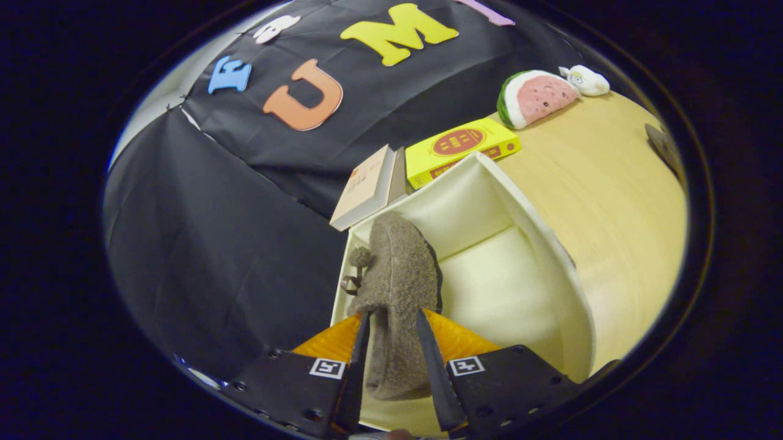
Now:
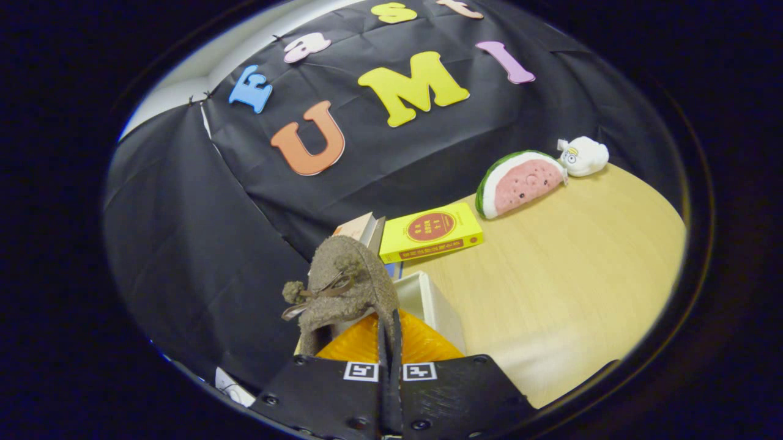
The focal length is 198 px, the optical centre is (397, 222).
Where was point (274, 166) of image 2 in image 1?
[272, 131]
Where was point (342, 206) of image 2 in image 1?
[354, 149]
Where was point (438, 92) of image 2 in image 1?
[426, 33]
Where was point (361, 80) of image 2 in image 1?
[343, 35]
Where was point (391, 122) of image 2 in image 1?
[386, 62]
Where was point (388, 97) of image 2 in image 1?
[376, 43]
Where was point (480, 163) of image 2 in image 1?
[488, 90]
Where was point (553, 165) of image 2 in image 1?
[564, 82]
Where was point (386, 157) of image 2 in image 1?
[389, 93]
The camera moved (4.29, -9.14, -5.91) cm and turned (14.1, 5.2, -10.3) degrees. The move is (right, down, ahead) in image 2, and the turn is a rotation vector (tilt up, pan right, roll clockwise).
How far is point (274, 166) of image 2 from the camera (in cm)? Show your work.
In image 1: (272, 131)
Lens distortion: too large to triangulate
Estimated depth ≈ 77.1 cm
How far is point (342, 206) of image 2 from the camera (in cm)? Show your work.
In image 1: (354, 149)
Lens distortion: too large to triangulate
Estimated depth ≈ 85.9 cm
